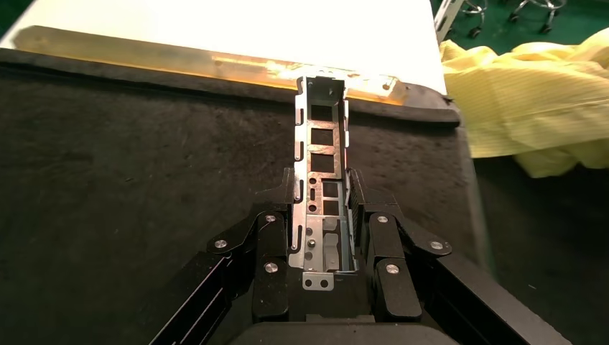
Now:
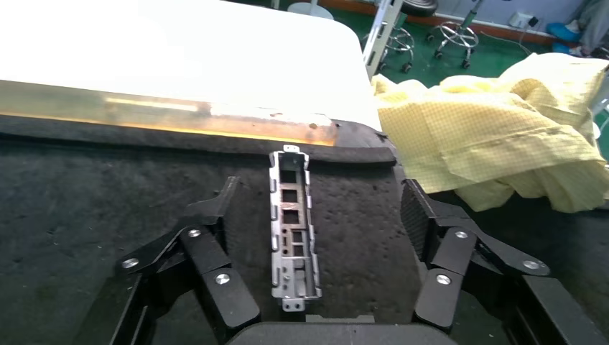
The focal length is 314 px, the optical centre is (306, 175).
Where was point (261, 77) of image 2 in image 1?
[337, 41]
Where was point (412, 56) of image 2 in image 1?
[483, 19]
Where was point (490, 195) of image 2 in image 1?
[550, 162]
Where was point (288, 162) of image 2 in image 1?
[362, 117]
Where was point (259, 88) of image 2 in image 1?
[336, 51]
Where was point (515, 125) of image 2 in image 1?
[587, 94]
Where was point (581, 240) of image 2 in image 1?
out of view
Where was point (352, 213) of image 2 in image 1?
[416, 164]
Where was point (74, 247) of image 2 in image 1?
[202, 170]
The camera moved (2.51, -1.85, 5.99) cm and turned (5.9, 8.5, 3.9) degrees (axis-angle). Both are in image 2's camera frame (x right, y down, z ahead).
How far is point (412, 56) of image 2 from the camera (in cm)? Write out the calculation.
In image 1: (483, 19)
Lens distortion: small
Without the rotation = (483, 19) rotated by (-5.9, -8.5, -3.9) degrees = (411, 57)
Shift in x = 411 - 412 = -1 px, too small to triangulate
Depth ≈ 215.4 cm
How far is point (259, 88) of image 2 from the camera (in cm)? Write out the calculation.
In image 1: (336, 51)
Lens distortion: small
Without the rotation = (336, 51) rotated by (-5.9, -8.5, -3.9) degrees = (282, 87)
Shift in x = 282 - 259 = 23 px
Pixels from centre = 282 - 306 = -24 px
Depth = (focal length × move right - pixels from centre × move ahead) / shift = (314 × 2.51 - (-24) × 5.99) / 23 = (788.14 - (-143.76)) / 23 = 931.9 / 23 = 40.5 cm
